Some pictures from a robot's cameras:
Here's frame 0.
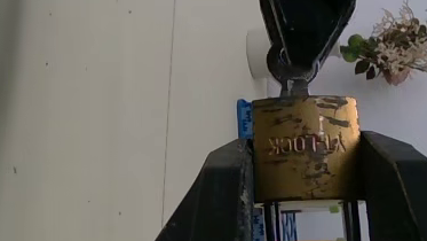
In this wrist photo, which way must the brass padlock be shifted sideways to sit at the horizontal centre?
Left
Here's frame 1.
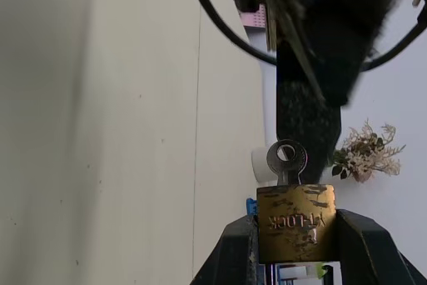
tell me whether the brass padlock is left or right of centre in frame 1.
Right
